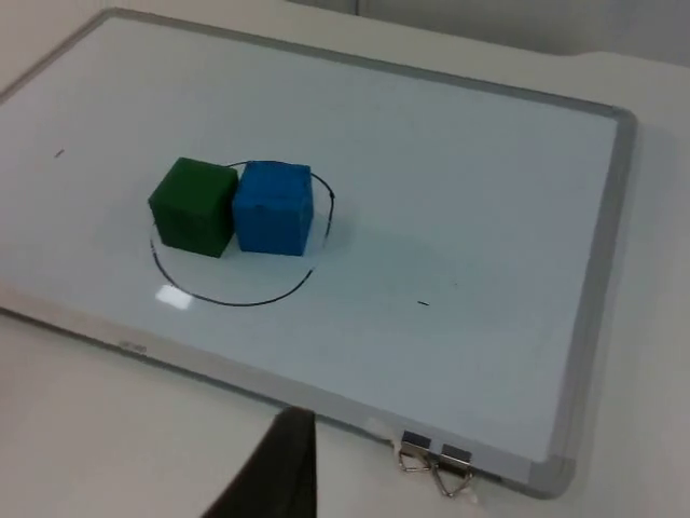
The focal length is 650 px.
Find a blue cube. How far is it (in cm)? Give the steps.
Location: (274, 199)
Edge pixels: (269, 252), (276, 162)
Size in pixels = sqrt((276 - 269)^2 + (252 - 162)^2) = 90 px
True size: about 6.8 cm
Depth = focal length * true size / size in pixels = 650 * 6.8 / 90 = 49.1 cm
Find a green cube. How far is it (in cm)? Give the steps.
Location: (190, 204)
Edge pixels: (183, 249), (202, 161)
Size in pixels = sqrt((202 - 183)^2 + (249 - 161)^2) = 90 px
True size: about 6.8 cm
Depth = focal length * true size / size in pixels = 650 * 6.8 / 90 = 49.1 cm
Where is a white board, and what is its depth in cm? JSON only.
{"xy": [468, 189], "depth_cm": 55.1}
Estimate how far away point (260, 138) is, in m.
0.601
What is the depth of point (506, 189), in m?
0.550
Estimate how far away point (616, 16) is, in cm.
68.3
